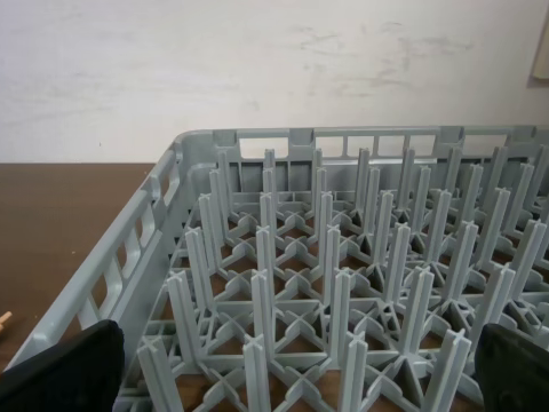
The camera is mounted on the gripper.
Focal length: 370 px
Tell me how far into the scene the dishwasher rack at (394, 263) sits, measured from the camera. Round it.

12 in

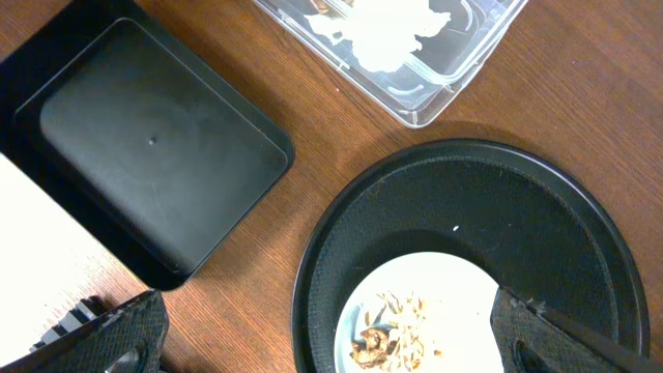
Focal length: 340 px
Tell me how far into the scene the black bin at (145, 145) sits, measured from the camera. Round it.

14 in

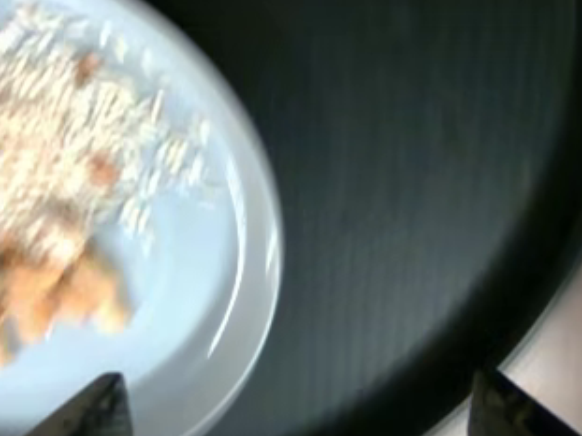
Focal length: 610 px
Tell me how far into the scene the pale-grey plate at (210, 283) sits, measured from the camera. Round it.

8 in

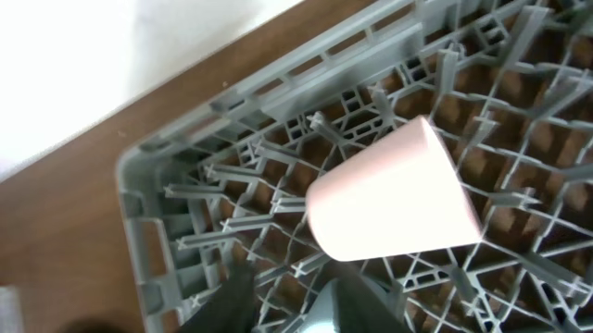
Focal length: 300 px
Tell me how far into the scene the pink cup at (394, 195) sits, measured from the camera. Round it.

6 in

